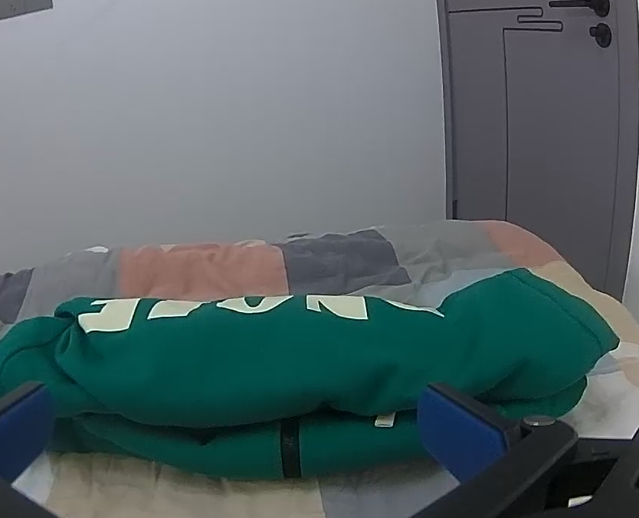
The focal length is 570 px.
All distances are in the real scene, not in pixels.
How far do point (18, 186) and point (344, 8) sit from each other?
3.997 ft

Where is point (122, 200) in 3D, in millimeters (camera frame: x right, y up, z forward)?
(-635, 192, 1764)

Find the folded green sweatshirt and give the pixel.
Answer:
(290, 376)

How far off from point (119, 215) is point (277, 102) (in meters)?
0.63

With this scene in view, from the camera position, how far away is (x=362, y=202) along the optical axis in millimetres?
1917

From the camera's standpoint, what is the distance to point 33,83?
5.211 feet

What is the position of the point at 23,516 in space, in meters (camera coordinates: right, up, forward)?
(-0.036, -0.033, 0.059)

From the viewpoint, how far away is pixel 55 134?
1.65 meters

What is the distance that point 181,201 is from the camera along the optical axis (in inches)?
70.92

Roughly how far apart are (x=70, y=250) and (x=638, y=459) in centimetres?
191.3

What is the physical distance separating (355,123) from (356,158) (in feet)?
0.39

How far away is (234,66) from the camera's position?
170.3 cm

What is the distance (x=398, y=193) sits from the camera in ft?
6.34

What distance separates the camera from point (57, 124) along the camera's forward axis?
64.78 inches

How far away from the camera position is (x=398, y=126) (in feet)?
6.10
